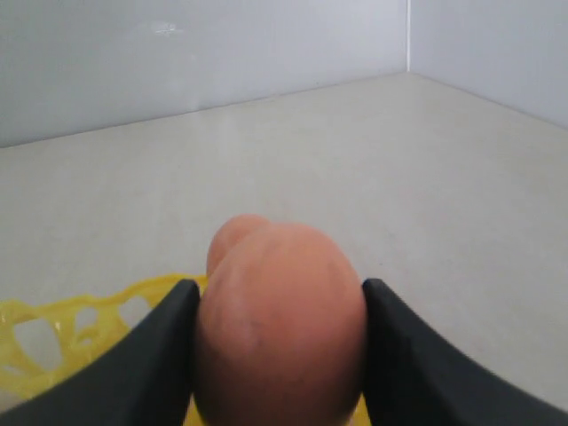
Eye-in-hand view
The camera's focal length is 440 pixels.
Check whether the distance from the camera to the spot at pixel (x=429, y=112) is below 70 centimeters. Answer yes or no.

Yes.

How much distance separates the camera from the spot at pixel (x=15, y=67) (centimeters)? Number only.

61.6

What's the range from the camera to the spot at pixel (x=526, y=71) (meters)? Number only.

0.471

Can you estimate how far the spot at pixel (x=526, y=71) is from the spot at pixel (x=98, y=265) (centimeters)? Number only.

45.9

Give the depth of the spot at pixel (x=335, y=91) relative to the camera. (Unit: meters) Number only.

0.665

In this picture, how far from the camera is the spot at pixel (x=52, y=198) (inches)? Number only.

17.1

